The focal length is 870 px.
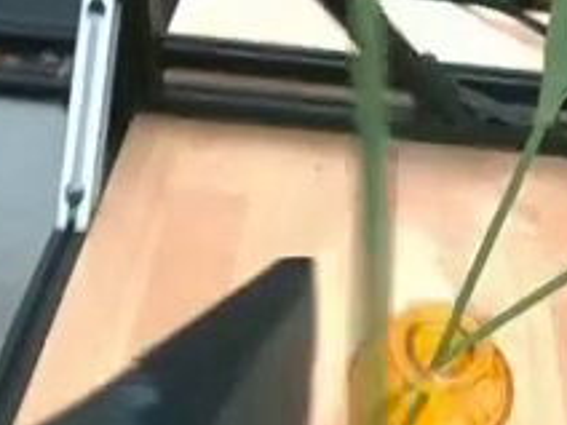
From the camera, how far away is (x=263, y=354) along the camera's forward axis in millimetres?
78

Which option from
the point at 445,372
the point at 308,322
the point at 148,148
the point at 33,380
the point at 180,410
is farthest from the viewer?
the point at 148,148

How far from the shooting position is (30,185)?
1742mm

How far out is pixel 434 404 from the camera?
0.361m

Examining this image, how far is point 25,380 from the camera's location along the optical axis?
1.533 ft

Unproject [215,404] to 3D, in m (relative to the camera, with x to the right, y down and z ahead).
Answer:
(-0.005, 0.015, 0.069)

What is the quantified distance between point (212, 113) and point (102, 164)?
0.087 metres

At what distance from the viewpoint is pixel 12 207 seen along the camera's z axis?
1.703 meters

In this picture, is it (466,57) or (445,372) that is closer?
(445,372)

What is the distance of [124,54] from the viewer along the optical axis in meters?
0.571

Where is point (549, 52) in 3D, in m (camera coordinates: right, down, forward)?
(0.105, -0.063, 0.327)

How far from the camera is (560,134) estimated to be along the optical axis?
0.589m

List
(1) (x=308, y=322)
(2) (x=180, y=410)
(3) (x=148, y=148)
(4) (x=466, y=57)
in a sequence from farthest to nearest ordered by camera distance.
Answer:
(4) (x=466, y=57), (3) (x=148, y=148), (1) (x=308, y=322), (2) (x=180, y=410)

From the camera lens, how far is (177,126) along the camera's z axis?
60.7cm

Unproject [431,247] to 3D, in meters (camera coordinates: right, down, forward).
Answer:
(0.093, 0.021, 0.534)

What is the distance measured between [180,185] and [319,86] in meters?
0.130

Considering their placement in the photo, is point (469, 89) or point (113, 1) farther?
point (469, 89)

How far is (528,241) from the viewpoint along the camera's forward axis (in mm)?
536

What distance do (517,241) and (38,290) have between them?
11.23 inches

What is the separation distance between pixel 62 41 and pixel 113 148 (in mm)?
106

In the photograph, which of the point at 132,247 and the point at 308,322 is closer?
the point at 308,322

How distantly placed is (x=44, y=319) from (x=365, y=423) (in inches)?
7.95

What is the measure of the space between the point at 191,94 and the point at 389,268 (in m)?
0.196
